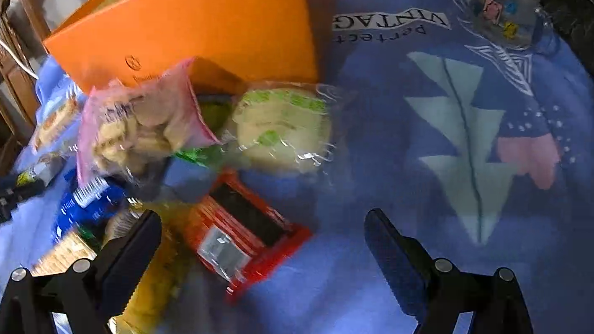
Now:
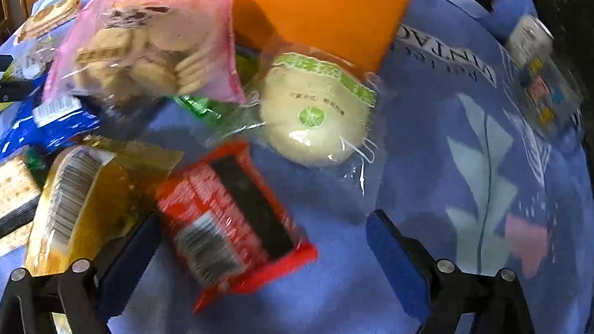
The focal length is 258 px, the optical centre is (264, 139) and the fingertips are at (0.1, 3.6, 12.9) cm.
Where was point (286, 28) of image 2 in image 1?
[241, 71]
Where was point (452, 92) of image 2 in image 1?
[404, 55]
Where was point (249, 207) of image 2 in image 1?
[241, 213]
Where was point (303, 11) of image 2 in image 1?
[246, 53]
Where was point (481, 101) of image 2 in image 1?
[435, 49]
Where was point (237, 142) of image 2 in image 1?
[226, 173]
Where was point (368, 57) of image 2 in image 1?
[310, 67]
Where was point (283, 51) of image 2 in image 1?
[246, 90]
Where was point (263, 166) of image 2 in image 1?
[251, 184]
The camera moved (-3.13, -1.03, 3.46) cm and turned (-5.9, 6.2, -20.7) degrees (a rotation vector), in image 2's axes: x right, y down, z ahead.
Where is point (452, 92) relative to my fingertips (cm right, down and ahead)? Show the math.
Same point in image 1: (404, 55)
Lens distortion: too large to triangulate
Estimated depth ≈ 17.1 cm
Right of the camera ≈ 15.8 cm
Down from the camera ≈ -3.9 cm
From the fingertips = (right, down, depth) - fingertips = (15.8, -3.9, 17.1) - (0.1, 3.6, 12.9) = (15.7, -7.5, 4.2) cm
Between the fingers? no
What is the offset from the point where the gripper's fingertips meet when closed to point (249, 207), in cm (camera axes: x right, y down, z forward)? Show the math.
Same point in image 1: (241, 213)
Lens distortion: small
With the camera's turn undone = (241, 213) rotated by (5.9, -6.2, 20.7) degrees = (194, 169)
Disparity in x = 194 - 249 = -55 px
Pixels from centre = 194 - 264 = -70 px
Depth = (focal length · move right - pixels from centre · move ahead) / disparity = (258 · (-3.13) - (-70) · 3.46) / (-55) = (-807.54 - (-242.2)) / (-55) = -565.34 / (-55) = 10.3 cm
Right of the camera = (x - centre x) · depth / focal length = (249 - 264) · 10.3 / 258 = -0.6 cm
Down from the camera = (y - centre y) · depth / focal length = (207 - 139) · 10.3 / 258 = 2.7 cm
From the fingertips = (right, down, depth) - fingertips = (-0.6, 2.7, 10.3) - (0.1, 3.6, 12.9) = (-0.7, -0.9, -2.6) cm
Between the fingers? maybe
